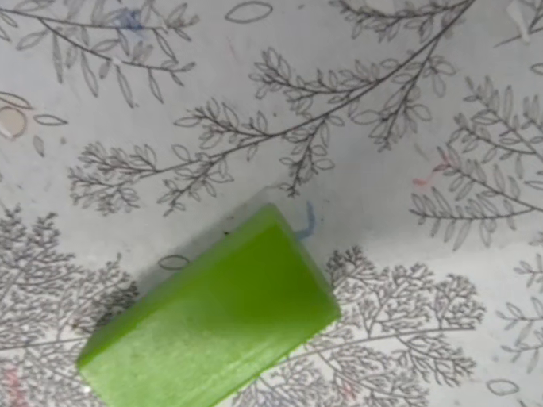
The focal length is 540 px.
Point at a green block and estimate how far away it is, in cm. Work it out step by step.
Position in the image: (208, 324)
Edges: (106, 406), (309, 257)
Size in the image = sqrt((309 - 106)^2 + (406 - 257)^2) = 252 px
Real size ≈ 6.1 cm
Distance = focal length * real size / size in the image = 540 * 6.1 / 252 = 13.1 cm
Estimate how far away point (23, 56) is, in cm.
12.9
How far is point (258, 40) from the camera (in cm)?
13.1
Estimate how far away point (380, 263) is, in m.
0.14
